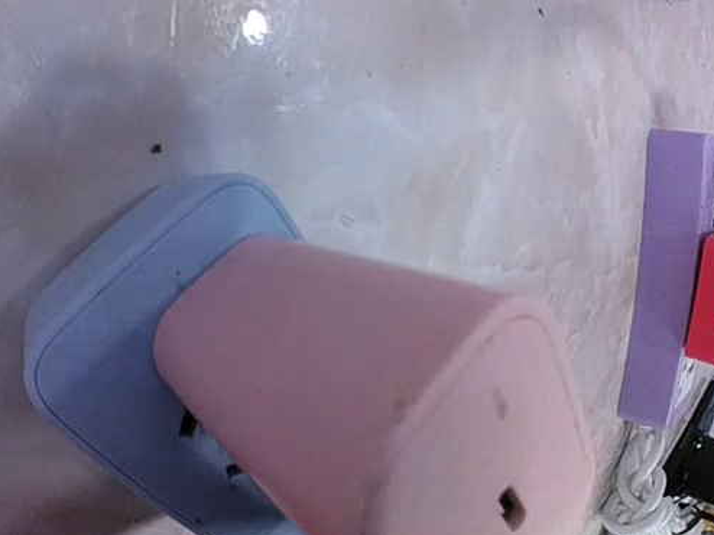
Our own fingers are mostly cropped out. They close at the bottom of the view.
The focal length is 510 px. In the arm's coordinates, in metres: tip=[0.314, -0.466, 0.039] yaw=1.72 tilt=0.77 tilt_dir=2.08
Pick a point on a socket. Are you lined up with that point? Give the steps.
Socket: pixel (100, 339)
Going straight down, the gripper lands at: (310, 460)
Offset right in the image: about -0.046 m
Offset up in the image: about 0.048 m
Image right, in the arm's axes = (cos(yaw), sin(yaw)) = (cos(1.72), sin(1.72)) = (-0.149, 0.989)
Image up, in the arm's axes = (-sin(yaw), cos(yaw)) = (-0.989, -0.149)
Move = offset right * image right + offset up * image up = -0.046 * (-0.149, 0.989) + 0.048 * (-0.989, -0.149) = (-0.041, -0.053) m
New position = tip + move = (0.314, -0.466) + (-0.041, -0.053) = (0.273, -0.519) m
Distance to move = sqrt((-0.041)^2 + (-0.053)^2) = 0.067 m
Lined up (within 0.02 m)? 0.067 >= 0.02, so no
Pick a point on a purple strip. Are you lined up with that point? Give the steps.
Purple strip: pixel (678, 281)
Going straight down, the gripper lands at: (310, 460)
Offset right in the image: about 0.192 m
Offset up in the image: about 0.014 m
Image right, in the arm's axes = (cos(yaw), sin(yaw)) = (cos(1.72), sin(1.72)) = (-0.149, 0.989)
Image up, in the arm's axes = (-sin(yaw), cos(yaw)) = (-0.989, -0.149)
Move = offset right * image right + offset up * image up = 0.192 * (-0.149, 0.989) + 0.014 * (-0.989, -0.149) = (-0.042, 0.188) m
New position = tip + move = (0.314, -0.466) + (-0.042, 0.188) = (0.272, -0.278) m
Distance to move = sqrt((-0.042)^2 + 0.188^2) = 0.193 m
Lined up (within 0.02 m)? 0.193 >= 0.02, so no
